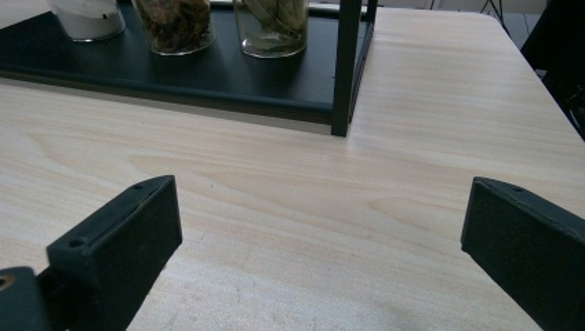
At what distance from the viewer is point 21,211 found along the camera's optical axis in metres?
0.157

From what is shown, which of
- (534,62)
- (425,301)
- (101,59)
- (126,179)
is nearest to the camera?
(425,301)

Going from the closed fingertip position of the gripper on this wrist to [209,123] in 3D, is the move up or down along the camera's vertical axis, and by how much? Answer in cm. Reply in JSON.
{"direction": "up", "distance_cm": 3.9}

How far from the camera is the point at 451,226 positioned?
14.6 centimetres

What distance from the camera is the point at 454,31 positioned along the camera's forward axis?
331 millimetres

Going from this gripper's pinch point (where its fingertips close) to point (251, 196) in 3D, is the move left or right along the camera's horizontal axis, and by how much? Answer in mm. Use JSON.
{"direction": "left", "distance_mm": 31}

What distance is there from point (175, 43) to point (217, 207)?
18.5 cm

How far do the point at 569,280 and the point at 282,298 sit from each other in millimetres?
92

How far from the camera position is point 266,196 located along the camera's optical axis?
16.2cm

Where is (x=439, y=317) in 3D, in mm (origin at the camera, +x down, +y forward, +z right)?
(59, 117, 58)

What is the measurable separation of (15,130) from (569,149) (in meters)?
0.368

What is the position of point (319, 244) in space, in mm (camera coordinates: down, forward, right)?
(37, 141, 13)

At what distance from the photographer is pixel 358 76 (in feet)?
0.788

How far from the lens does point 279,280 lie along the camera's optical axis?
12.9cm

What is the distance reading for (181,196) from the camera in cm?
16.3

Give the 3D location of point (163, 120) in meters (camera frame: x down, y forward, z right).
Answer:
(-0.033, 0.216, -0.093)

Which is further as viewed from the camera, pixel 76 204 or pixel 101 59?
pixel 101 59

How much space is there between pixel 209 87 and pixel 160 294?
157 mm

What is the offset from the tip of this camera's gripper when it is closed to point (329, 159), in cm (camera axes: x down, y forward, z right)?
(-1.3, 7.1, 1.4)

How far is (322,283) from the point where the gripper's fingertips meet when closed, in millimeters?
44

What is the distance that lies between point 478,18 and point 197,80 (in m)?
0.341

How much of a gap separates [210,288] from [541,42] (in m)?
1.358

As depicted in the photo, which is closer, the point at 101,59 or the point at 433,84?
the point at 433,84

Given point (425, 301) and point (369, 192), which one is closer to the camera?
point (425, 301)

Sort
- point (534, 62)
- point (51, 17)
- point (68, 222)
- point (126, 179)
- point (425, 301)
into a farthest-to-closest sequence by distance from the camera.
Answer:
point (534, 62) > point (51, 17) > point (126, 179) > point (68, 222) > point (425, 301)

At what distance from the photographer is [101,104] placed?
234 mm

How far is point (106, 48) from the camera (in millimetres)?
291
